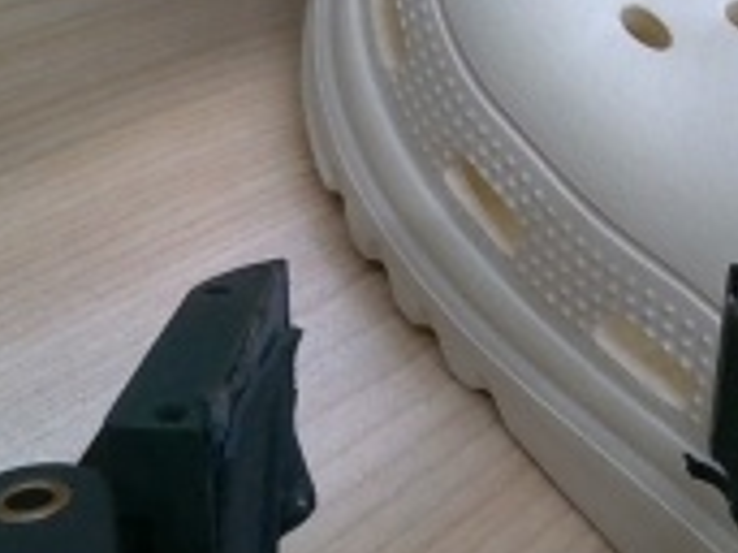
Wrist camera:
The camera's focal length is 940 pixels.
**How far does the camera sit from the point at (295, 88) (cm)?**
Approximately 20.1 cm.

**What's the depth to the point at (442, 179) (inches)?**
Approximately 6.3 in.

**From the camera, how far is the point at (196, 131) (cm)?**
Approximately 19.1 cm.

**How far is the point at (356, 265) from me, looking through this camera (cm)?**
Approximately 18.6 cm.

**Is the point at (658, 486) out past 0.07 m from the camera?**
Yes.

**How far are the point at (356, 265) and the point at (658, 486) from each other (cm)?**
Approximately 7.1 cm.

